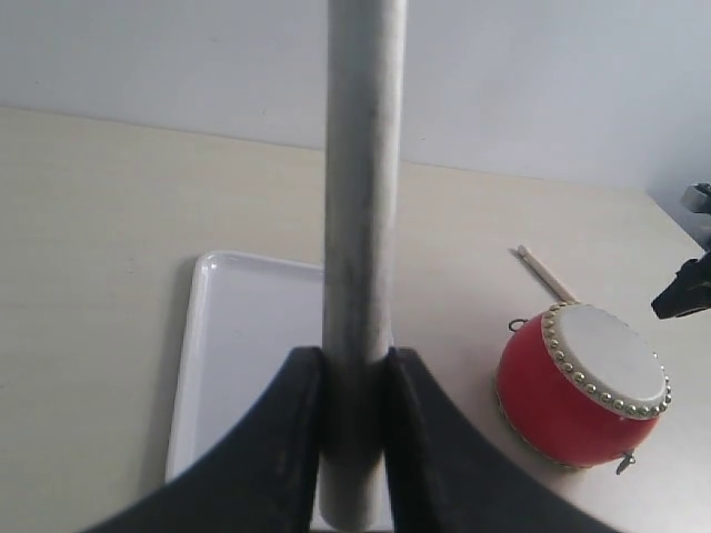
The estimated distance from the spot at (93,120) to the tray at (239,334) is 34 centimeters.
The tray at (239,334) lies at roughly 49 centimeters from the camera.
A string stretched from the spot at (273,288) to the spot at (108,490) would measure 23 centimeters.
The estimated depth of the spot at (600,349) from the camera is 48 centimeters.
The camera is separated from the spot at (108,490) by 36 centimeters.
